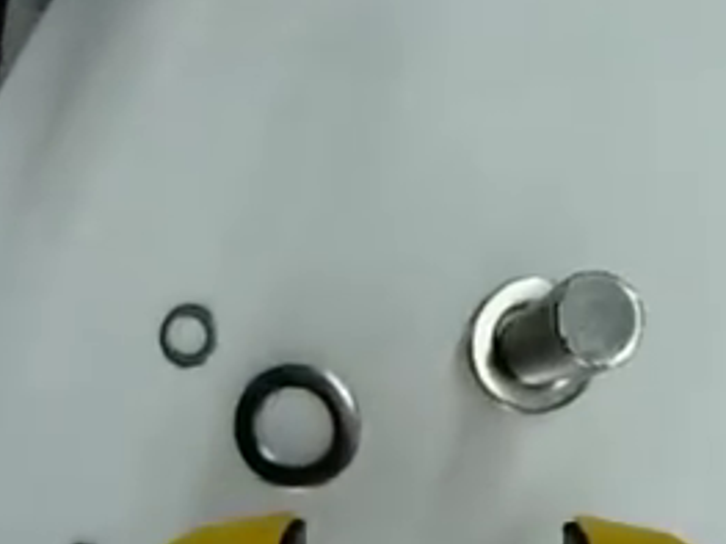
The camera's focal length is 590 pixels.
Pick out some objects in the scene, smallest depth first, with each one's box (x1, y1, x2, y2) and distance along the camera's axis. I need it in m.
1. metal bolt: [494, 271, 643, 387]; 0.101 m
2. silver metal washer: [467, 276, 591, 414]; 0.150 m
3. black rubber ring: [235, 365, 362, 489]; 0.158 m

